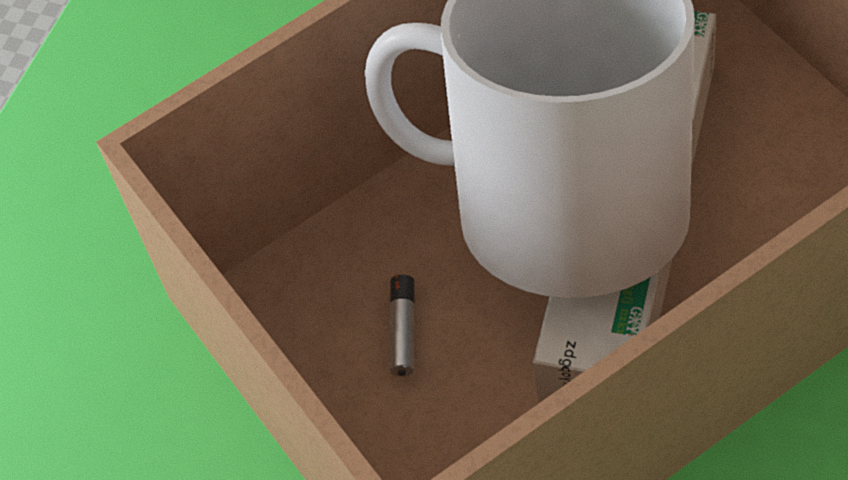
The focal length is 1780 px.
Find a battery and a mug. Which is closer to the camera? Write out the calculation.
Battery: at (402, 325), depth: about 74.2 cm
Mug: at (564, 157), depth: about 63.3 cm
Depths: 63.3 < 74.2
Closer: mug
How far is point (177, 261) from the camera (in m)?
0.672
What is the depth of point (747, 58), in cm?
80.8
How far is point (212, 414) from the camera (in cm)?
74.6
